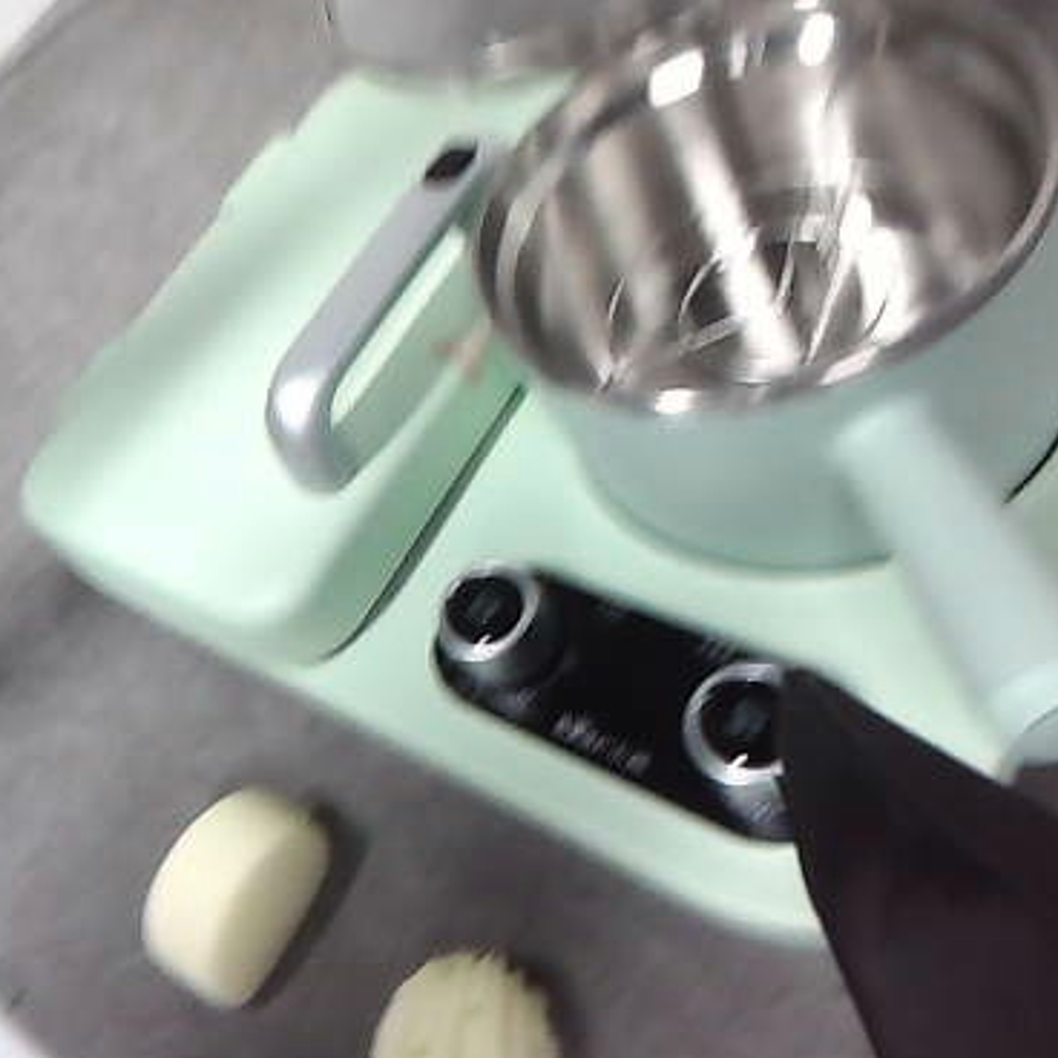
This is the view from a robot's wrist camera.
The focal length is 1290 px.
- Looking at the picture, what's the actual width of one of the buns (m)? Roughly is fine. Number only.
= 0.05
